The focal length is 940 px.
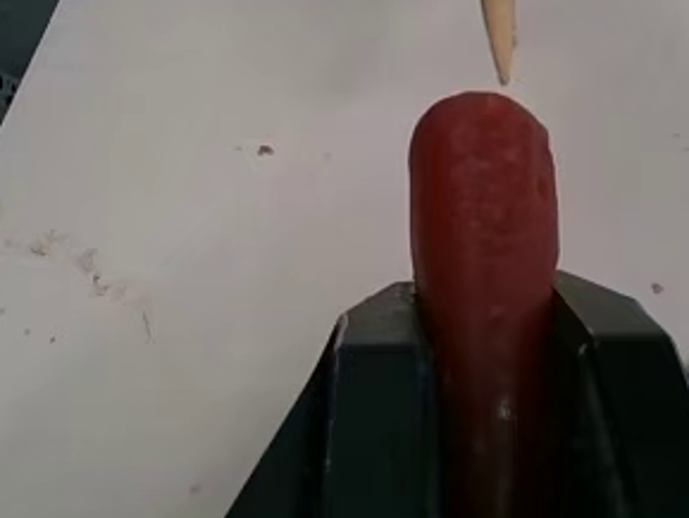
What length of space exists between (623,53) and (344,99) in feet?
0.250

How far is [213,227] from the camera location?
202mm

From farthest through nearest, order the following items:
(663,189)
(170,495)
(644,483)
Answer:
(663,189) > (170,495) > (644,483)

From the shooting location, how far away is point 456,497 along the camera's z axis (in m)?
0.076

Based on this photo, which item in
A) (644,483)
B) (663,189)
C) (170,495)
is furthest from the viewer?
(663,189)

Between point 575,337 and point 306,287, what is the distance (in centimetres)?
12.4

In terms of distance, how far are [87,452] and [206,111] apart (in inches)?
3.18

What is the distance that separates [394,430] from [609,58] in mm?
194

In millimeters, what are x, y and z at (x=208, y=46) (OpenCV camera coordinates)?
(-32, -50, 225)

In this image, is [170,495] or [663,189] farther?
[663,189]

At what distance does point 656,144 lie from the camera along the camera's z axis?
224 mm

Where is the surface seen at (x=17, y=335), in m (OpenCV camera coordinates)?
(-0.061, 0.014, 0.186)

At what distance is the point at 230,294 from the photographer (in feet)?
0.640

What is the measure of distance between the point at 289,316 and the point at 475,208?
111 millimetres

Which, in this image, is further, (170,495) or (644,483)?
(170,495)

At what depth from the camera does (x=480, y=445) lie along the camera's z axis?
0.078 m

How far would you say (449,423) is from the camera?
0.079 meters

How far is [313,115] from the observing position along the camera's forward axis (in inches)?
8.57

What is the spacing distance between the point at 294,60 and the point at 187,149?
3.5 cm

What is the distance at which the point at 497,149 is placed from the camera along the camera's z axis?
0.294 feet

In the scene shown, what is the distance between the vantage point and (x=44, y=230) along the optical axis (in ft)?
0.649

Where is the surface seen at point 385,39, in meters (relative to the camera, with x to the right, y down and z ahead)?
(0.010, -0.054, 0.230)
